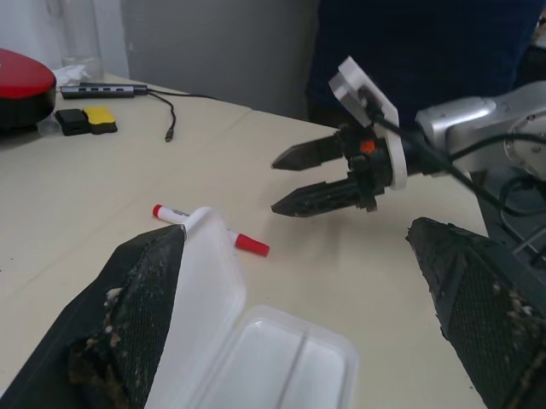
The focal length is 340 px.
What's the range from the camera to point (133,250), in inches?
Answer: approx. 3.0 inches
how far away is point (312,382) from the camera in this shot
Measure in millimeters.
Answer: approx. 234 millimeters
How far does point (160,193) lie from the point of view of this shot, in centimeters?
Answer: approx. 38.7 centimeters
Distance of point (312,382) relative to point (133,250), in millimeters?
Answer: approx. 204 millimeters
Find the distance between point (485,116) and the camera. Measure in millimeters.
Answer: approx. 265 millimeters
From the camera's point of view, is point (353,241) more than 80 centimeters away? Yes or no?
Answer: no
